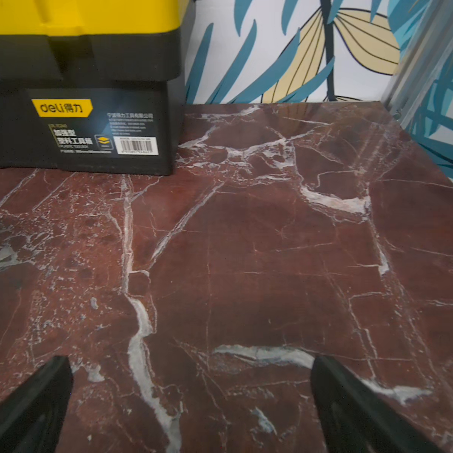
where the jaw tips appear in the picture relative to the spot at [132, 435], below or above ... Above.
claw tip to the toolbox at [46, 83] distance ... 0.230 m.
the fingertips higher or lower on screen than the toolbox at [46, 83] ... Lower.
